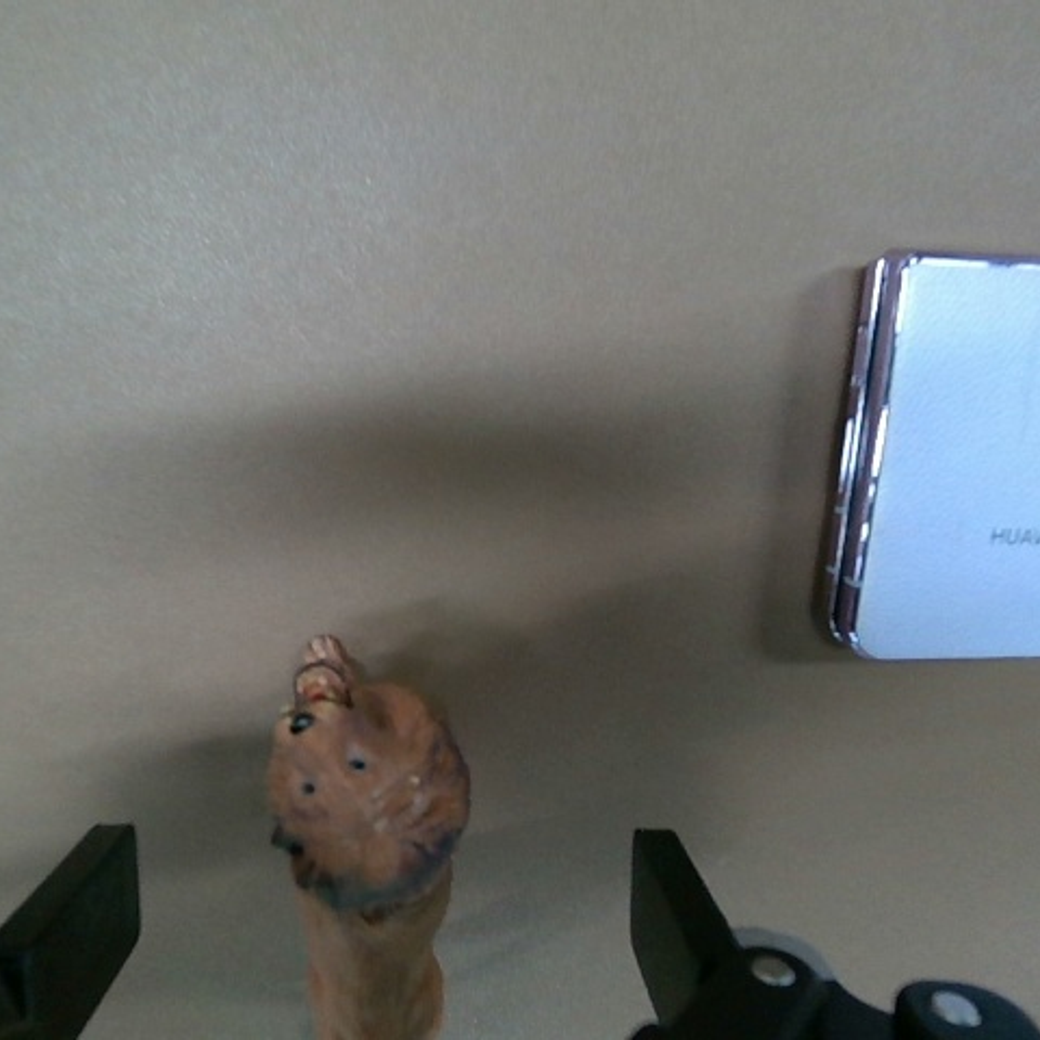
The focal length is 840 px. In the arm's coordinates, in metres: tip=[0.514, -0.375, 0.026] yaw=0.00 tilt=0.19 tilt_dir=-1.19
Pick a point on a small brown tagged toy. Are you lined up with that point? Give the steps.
Small brown tagged toy: at (369, 770)
Going straight down, the gripper lands at: (387, 846)
Offset right in the picture ≈ -0.002 m
Offset up in the picture ≈ 0.029 m
Picture right, in the arm's axes = (cos(yaw), sin(yaw)) = (cos(0.00), sin(0.00)) = (1.000, 0.000)
Picture up, in the arm's axes = (-sin(yaw), cos(yaw)) = (0.000, 1.000)
Move = offset right × picture right + offset up × picture up = -0.002 × (1.000, 0.000) + 0.029 × (0.000, 1.000) = (-0.002, 0.029) m
New position = tip + move = (0.514, -0.375) + (-0.002, 0.029) = (0.512, -0.346) m
Length of the move = √((-0.002)² + 0.029²) = 0.029 m
Lined up (within 0.02 m)? 0.029 ≥ 0.02, so no
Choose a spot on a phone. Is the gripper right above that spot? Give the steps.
Phone: at (980, 488)
Going straight down, the gripper lands at: (387, 846)
Offset right in the picture ≈ 0.132 m
Offset up in the picture ≈ 0.061 m
Picture right, in the arm's axes = (cos(yaw), sin(yaw)) = (cos(0.00), sin(0.00)) = (1.000, 0.000)
Picture up, in the arm's axes = (-sin(yaw), cos(yaw)) = (0.000, 1.000)
Move = offset right × picture right + offset up × picture up = 0.132 × (1.000, 0.000) + 0.061 × (0.000, 1.000) = (0.132, 0.061) m
New position = tip + move = (0.514, -0.375) + (0.132, 0.061) = (0.646, -0.314) m
Length of the move = √(0.132² + 0.061²) = 0.145 m
Lined up (within 0.02 m)? 0.145 ≥ 0.02, so no
